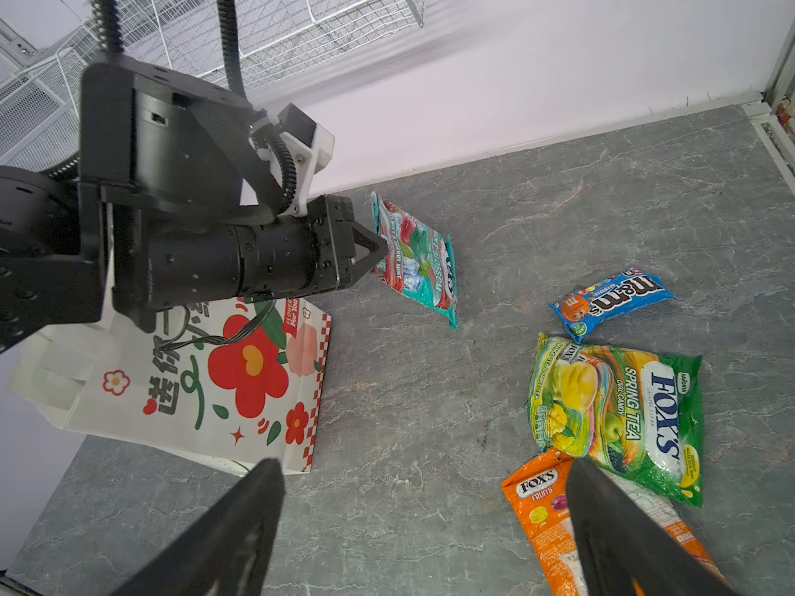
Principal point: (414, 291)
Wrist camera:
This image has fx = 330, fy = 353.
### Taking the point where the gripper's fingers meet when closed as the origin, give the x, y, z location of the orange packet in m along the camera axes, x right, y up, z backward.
[0.108, -0.128, -0.223]

